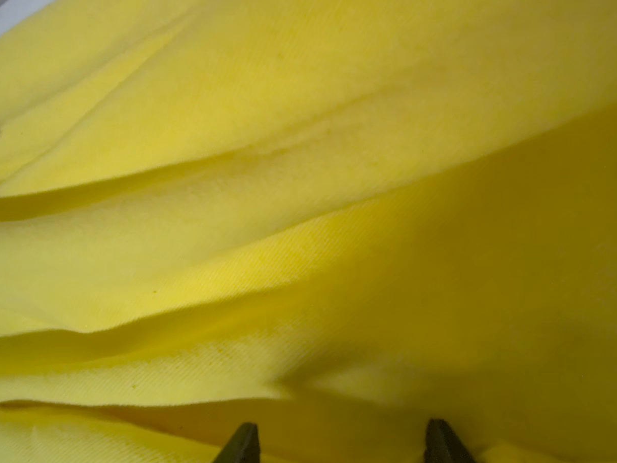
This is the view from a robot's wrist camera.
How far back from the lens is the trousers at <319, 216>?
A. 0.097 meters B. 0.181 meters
A
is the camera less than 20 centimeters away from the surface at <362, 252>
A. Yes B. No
A
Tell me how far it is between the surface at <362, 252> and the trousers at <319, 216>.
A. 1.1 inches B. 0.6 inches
B
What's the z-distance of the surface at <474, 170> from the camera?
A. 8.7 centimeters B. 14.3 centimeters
A
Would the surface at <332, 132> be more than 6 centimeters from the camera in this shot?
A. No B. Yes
B
